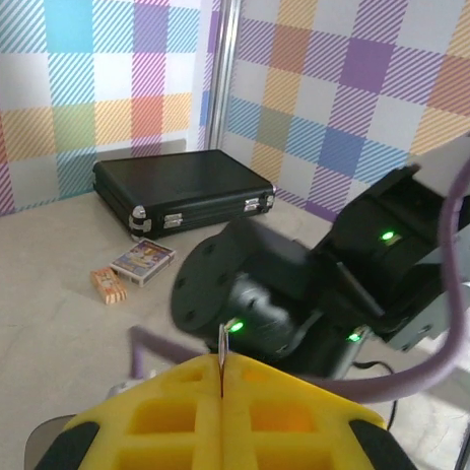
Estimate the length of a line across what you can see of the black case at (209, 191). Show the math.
Real size ≈ 31.0 cm
Endpoints: (107, 202), (272, 185)
Apparent size = sqrt((272 - 107)^2 + (202 - 185)^2) = 166 px
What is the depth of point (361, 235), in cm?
24.0
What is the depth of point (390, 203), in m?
0.237
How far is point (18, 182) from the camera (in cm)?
70.7
